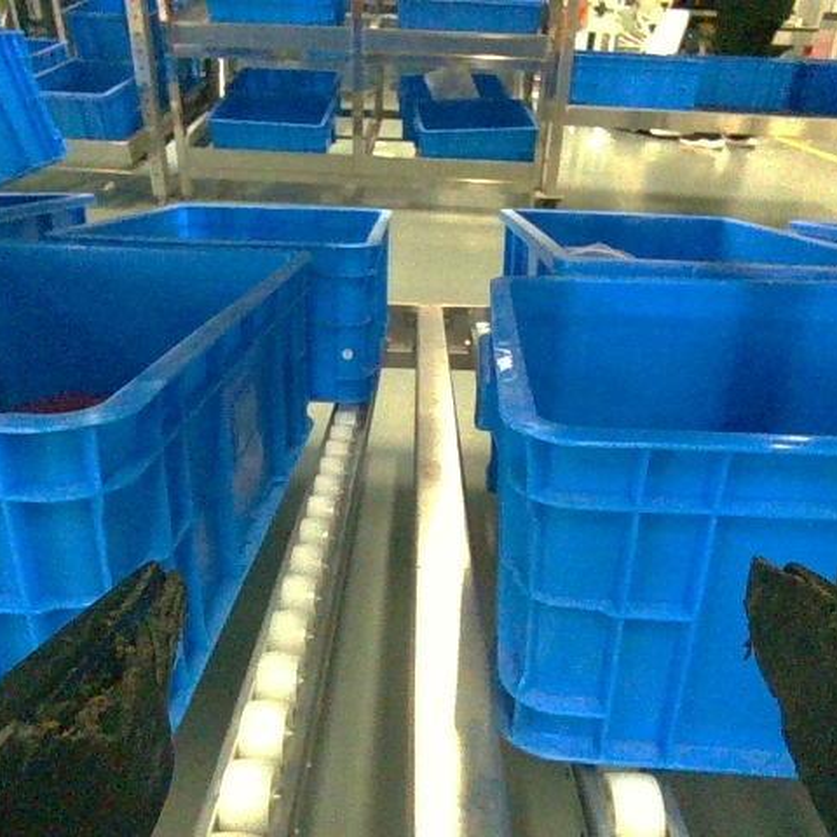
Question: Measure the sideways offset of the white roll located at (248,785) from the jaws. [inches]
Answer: Left 3.3in

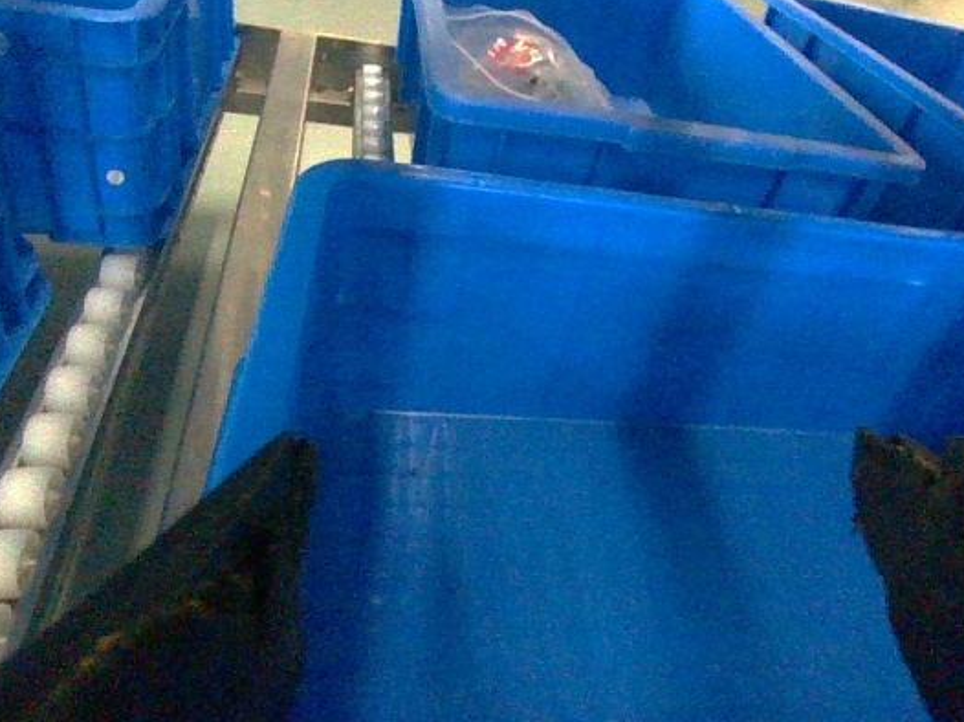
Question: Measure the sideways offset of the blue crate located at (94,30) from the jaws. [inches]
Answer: Left 9.8in

